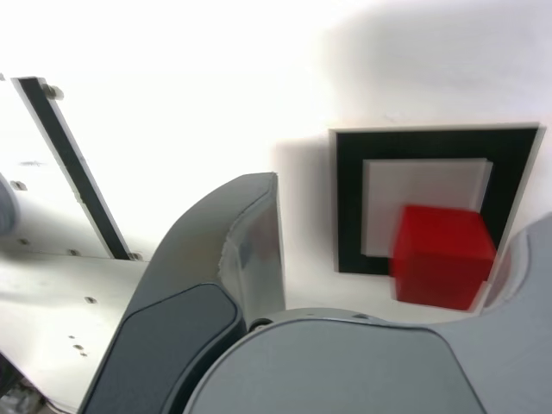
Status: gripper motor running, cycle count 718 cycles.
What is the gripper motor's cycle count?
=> The gripper motor's cycle count is 718 cycles.
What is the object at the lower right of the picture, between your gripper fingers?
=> A red cube
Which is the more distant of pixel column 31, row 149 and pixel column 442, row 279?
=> Pixel column 31, row 149.
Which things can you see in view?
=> I can see a red cube, a black square frame marking with a pale center, a white surface, a dark strip on the left, and my grey gripper.
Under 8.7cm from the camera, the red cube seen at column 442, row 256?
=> No.
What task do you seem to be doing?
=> I seem to be picking up or placing a red cube at a black-bordered square.
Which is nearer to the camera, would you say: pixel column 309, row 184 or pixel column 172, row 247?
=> Pixel column 172, row 247.
